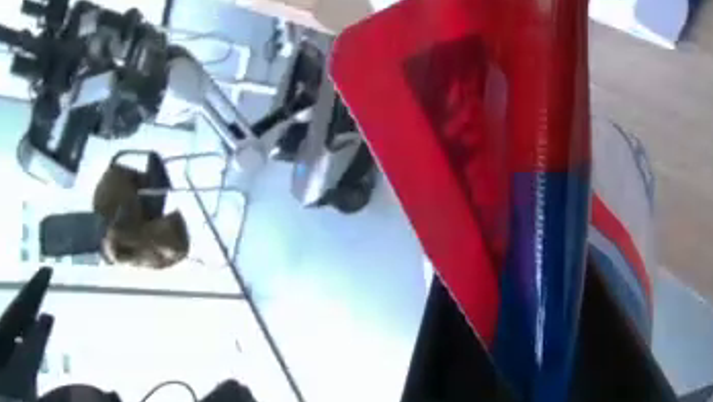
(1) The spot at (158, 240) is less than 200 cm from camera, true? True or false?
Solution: false
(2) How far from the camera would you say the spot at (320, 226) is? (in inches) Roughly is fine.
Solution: roughly 102 in
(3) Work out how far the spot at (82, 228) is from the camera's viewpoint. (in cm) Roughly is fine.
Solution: roughly 313 cm
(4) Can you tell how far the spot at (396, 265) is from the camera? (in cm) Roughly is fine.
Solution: roughly 207 cm
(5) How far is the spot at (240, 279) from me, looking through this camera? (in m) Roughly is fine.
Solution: roughly 3.30 m
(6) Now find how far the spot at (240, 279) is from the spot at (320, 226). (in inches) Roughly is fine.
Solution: roughly 34 in
